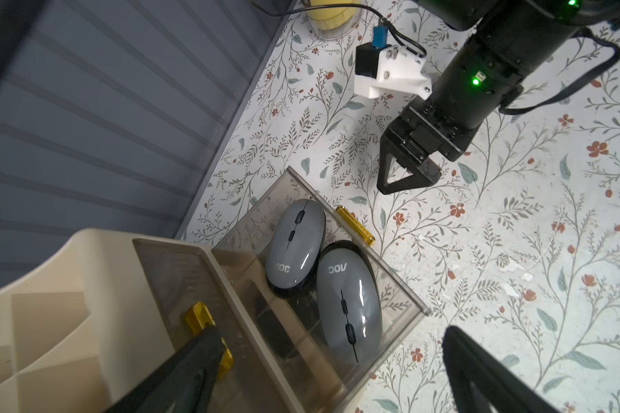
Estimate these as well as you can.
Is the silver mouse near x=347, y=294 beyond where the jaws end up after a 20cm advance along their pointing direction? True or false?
False.
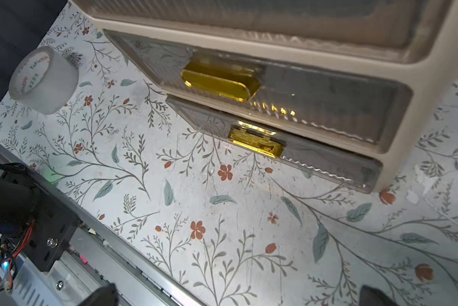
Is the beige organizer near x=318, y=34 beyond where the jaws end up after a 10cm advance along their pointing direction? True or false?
False.
